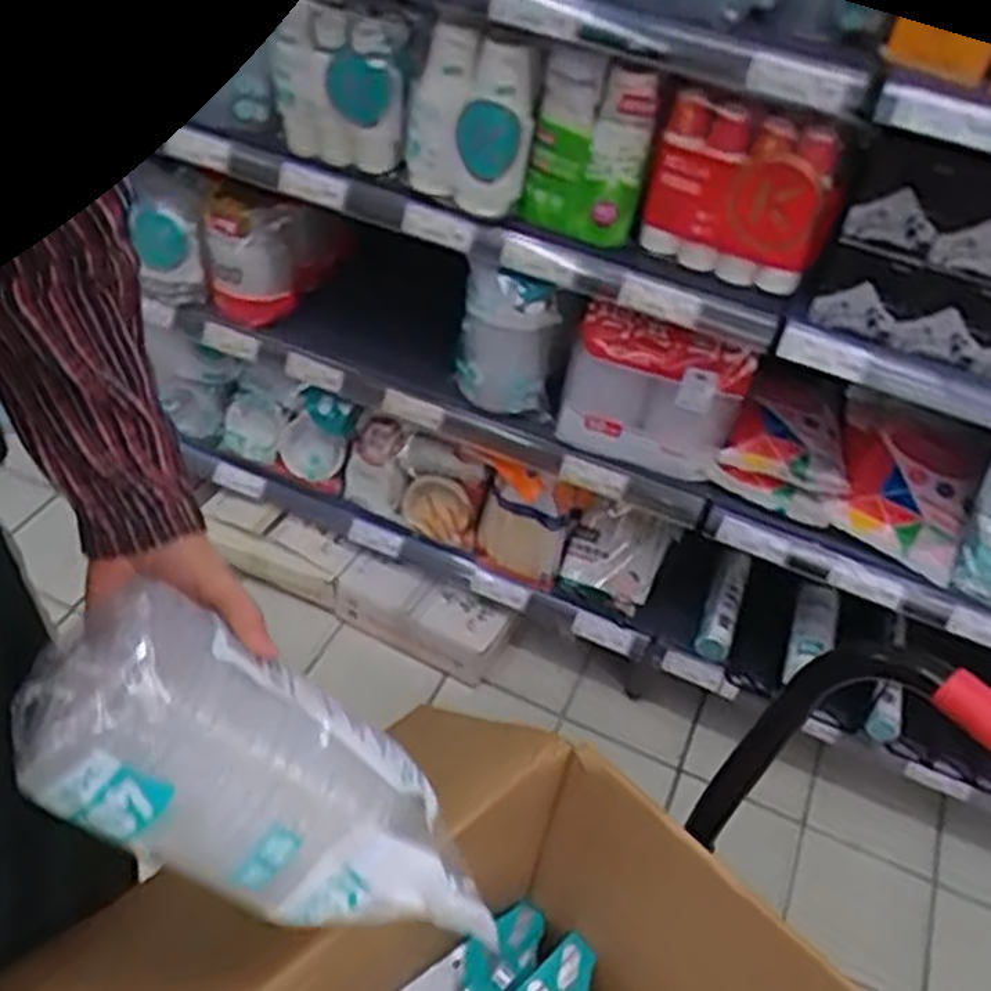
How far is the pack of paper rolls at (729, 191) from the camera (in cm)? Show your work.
Edge pixels: (652, 163), (838, 216)
True size ≈ 20.4 cm
Size in the image = √((838 - 652)² + (216 - 163)²) = 193 px
Focal length ≈ 960 px
Distance = focal length × true size / size in the image = 960 × 20.4 / 193 = 101.5 cm
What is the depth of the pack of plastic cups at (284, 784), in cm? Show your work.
Edge pixels: (37, 657), (496, 926)
True size ≈ 28.4 cm
Size in the image = √((496 - 37)² + (926 - 657)²) = 532 px
Distance = focal length × true size / size in the image = 960 × 28.4 / 532 = 51.2 cm
